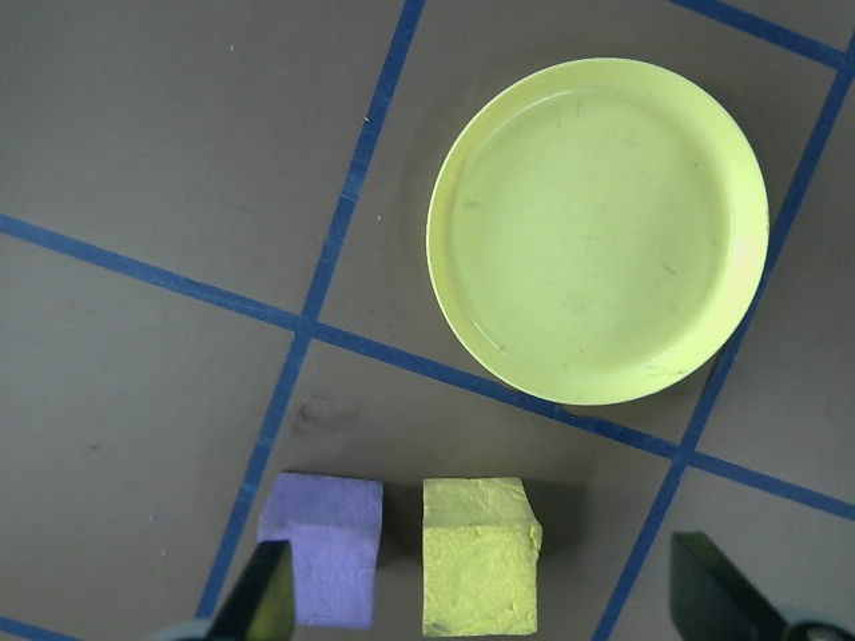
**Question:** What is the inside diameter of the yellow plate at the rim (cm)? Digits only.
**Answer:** 17.5

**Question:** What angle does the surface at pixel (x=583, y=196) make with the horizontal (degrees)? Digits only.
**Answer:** 1

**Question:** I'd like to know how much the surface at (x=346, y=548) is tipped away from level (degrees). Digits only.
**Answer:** 3

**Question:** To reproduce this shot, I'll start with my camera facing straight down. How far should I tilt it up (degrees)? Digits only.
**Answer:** 9

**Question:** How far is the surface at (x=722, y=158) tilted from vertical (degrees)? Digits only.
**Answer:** 54

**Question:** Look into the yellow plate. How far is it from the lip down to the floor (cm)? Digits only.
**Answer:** 1.6

